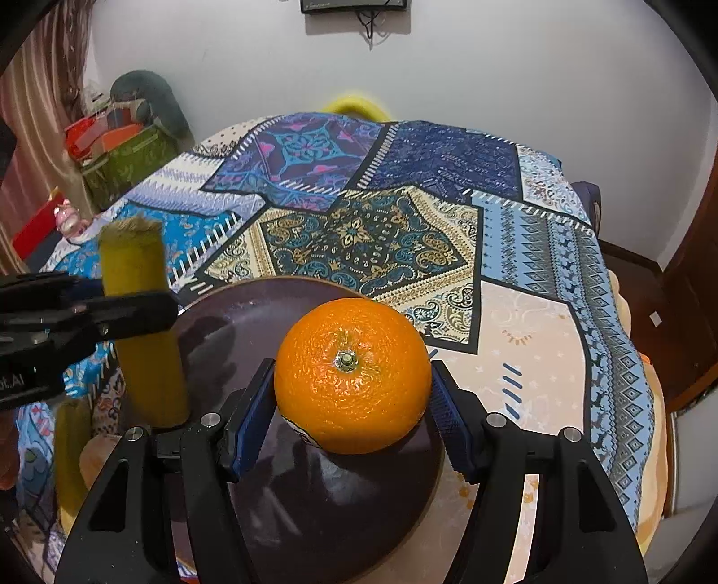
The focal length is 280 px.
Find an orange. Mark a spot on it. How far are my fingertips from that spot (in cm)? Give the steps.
Where the fingertips would meet: at (353, 374), depth ≈ 12.9 cm
Orange: at (352, 369), depth ≈ 9.0 cm
Ahead = object depth − fingertip depth = 9.0 − 12.9 = -3.9 cm
Right of the fingertips ≈ 0.0 cm
Down from the fingertips ≈ -1.3 cm
Straight-line distance = √(ahead² + right² + down²) = √((-3.9)² + 0.0² + (-1.3)²) = 4.1 cm
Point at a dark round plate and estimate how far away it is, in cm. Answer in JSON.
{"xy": [317, 515], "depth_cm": 10.6}
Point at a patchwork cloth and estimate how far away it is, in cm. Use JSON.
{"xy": [465, 230], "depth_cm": 25.0}
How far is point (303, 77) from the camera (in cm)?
88.3
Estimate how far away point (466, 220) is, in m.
0.26
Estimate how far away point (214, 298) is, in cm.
18.2
